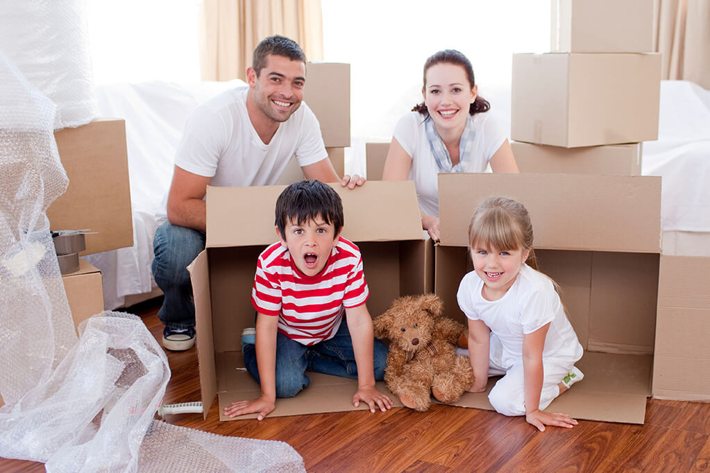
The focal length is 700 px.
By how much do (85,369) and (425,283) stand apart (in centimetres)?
70

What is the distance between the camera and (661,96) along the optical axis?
2.74 meters

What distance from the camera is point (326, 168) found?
6.15ft

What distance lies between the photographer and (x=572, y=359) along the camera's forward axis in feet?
4.70

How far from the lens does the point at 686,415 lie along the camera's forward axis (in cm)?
134

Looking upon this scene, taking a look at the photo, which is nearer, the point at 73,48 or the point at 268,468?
the point at 268,468

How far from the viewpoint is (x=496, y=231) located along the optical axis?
1.30m

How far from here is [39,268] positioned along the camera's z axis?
1242mm

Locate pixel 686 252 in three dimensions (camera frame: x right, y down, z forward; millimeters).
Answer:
(1070, 53, 2264)

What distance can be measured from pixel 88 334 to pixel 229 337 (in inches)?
19.6

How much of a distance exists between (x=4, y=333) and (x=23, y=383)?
0.31 feet

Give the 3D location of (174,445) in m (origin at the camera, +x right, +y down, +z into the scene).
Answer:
(-0.32, 0.37, 1.23)

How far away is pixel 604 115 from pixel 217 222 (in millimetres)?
1108

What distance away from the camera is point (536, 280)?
1.35 m

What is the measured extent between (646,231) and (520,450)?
19.5 inches

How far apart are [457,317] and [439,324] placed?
16 centimetres

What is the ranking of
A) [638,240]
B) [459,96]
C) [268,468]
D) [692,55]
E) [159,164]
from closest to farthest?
1. [268,468]
2. [638,240]
3. [459,96]
4. [159,164]
5. [692,55]

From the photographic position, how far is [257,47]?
1756 millimetres

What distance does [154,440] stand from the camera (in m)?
1.25

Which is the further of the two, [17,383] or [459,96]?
[459,96]

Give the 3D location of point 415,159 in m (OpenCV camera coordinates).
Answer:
(0.16, -0.21, 1.87)

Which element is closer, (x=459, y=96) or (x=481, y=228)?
(x=481, y=228)

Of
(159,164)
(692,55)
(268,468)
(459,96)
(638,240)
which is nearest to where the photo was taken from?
(268,468)
